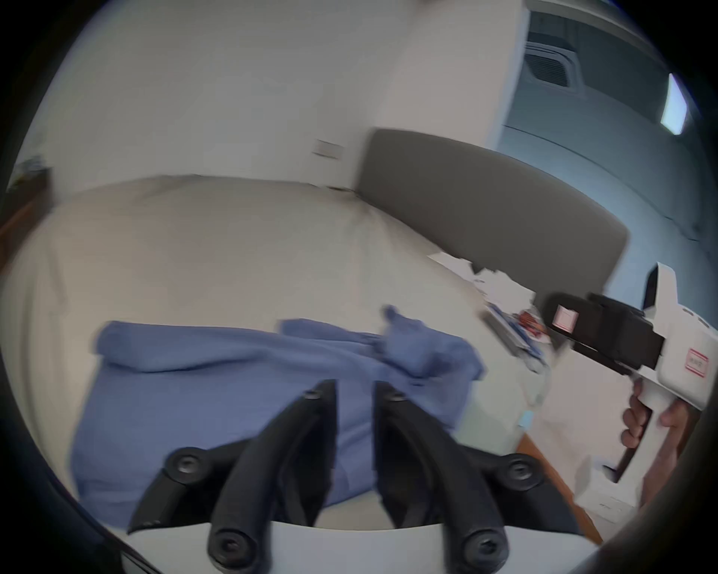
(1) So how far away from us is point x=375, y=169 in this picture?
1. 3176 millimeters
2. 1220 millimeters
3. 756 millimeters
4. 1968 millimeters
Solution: 2.
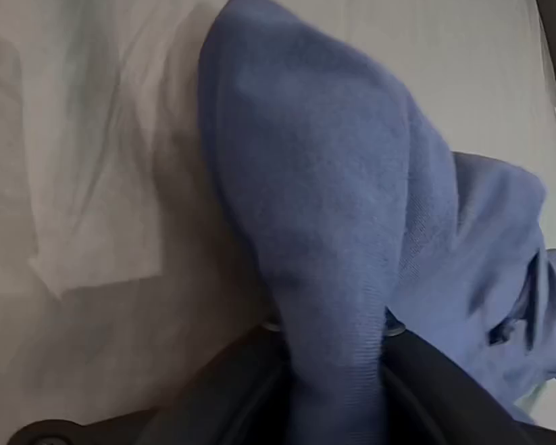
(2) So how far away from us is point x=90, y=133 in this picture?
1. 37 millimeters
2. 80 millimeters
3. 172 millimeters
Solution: 2.
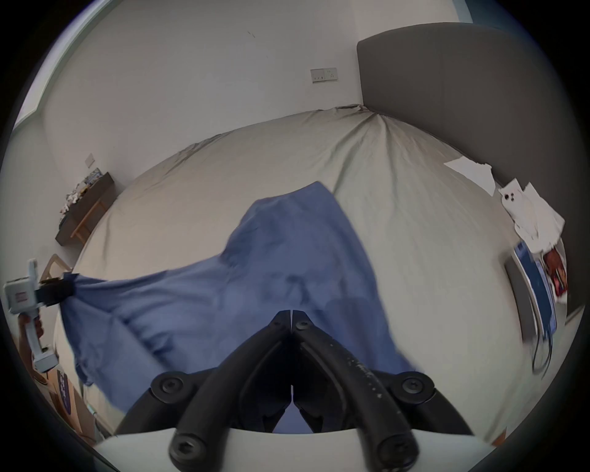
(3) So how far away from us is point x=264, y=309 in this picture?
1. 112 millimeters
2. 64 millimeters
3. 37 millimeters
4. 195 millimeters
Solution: 4.
